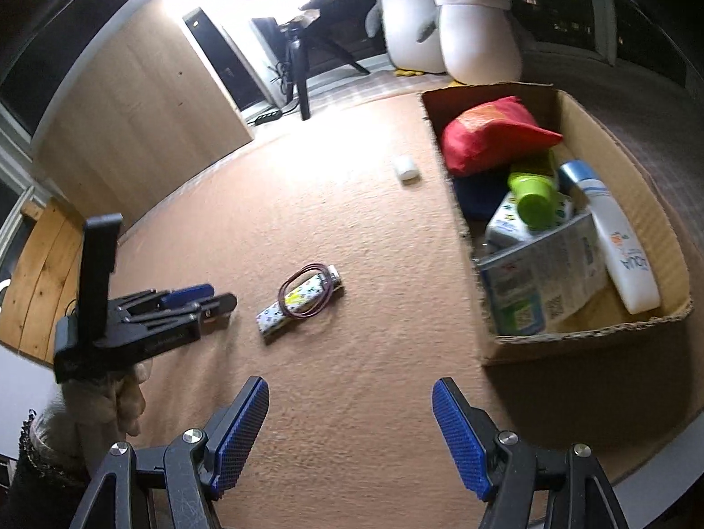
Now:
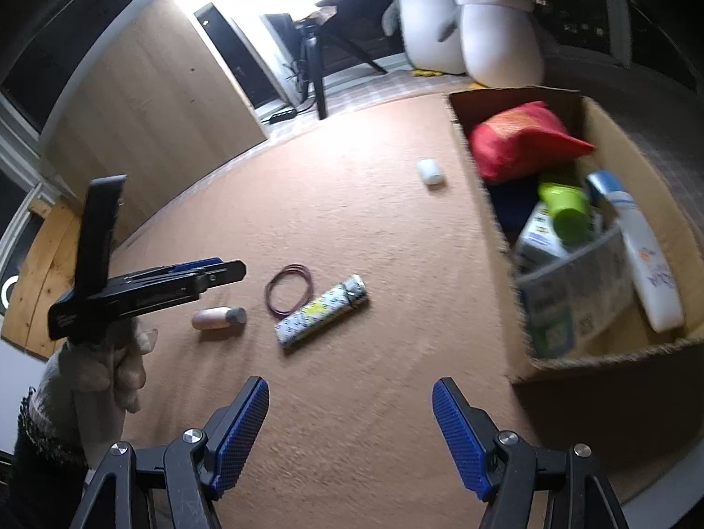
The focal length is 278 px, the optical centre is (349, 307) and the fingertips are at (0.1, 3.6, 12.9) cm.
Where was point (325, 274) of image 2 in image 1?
[303, 266]
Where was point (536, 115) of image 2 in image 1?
[506, 108]
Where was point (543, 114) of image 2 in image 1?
[513, 108]
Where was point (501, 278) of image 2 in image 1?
[467, 264]
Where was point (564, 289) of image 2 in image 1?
[529, 272]
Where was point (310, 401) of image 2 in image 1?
[290, 387]
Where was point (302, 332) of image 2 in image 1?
[281, 321]
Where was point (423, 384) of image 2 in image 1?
[397, 368]
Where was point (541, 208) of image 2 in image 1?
[509, 197]
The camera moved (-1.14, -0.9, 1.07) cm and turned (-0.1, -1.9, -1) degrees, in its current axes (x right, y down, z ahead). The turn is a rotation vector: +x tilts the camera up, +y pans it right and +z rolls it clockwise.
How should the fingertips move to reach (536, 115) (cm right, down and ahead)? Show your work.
Same point in image 1: (506, 108)
Lens distortion: too large to triangulate
Depth: about 14.2 cm
Right of the camera: about 15.0 cm
Down from the camera: about -15.3 cm
Offset = (right, down, depth) - fingertips = (15.0, -15.3, 14.2) - (0.1, 3.6, 12.9) = (14.9, -18.9, 1.3) cm
Would the fingertips close on that exact spot? no
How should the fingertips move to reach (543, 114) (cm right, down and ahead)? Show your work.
Same point in image 1: (513, 108)
Lens distortion: too large to triangulate
Depth: about 14.2 cm
Right of the camera: about 15.8 cm
Down from the camera: about -15.7 cm
Offset = (right, down, depth) - fingertips = (15.8, -15.7, 14.2) - (0.1, 3.6, 12.9) = (15.7, -19.3, 1.3) cm
Would the fingertips close on that exact spot? no
